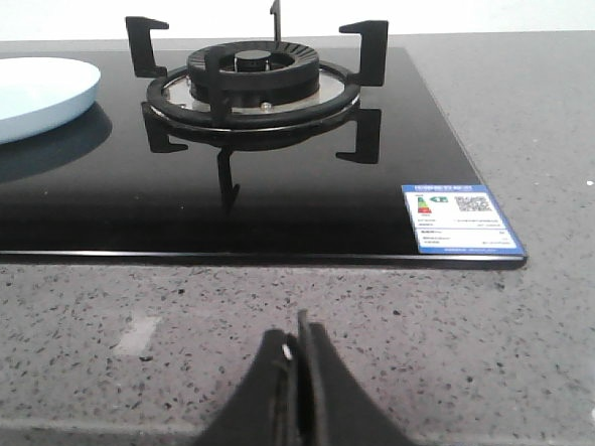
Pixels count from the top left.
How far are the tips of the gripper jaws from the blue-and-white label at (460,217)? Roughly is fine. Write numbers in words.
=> Six inches
